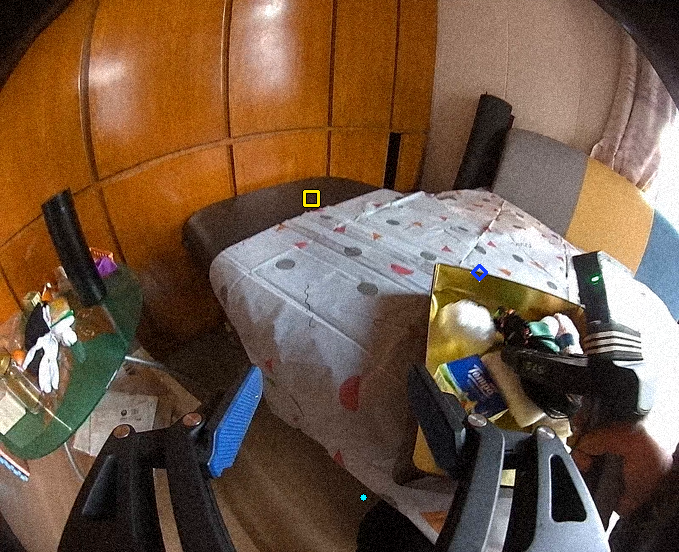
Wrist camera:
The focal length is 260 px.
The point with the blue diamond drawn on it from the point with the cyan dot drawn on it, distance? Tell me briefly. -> ~61.8 centimetres
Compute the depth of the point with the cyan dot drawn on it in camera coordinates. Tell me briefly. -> That's 54.0 centimetres.
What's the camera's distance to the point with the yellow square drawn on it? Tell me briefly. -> About 65.6 centimetres.
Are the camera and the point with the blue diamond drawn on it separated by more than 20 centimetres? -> Yes
